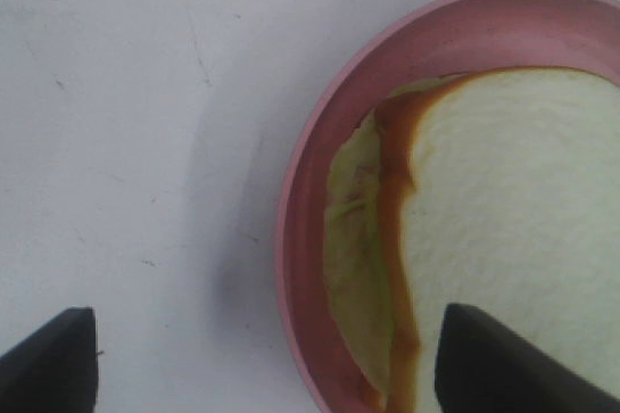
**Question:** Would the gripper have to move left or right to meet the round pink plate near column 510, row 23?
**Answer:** Easy: right.

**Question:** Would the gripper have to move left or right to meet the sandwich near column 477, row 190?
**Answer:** Easy: right.

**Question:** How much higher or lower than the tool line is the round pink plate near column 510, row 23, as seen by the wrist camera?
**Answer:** Approximately 5.6cm up.

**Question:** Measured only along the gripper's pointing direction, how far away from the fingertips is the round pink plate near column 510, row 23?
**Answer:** Roughly 13.5cm ahead of the tips.

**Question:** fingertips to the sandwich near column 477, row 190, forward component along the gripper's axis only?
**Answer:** About 8.4cm, forward only.

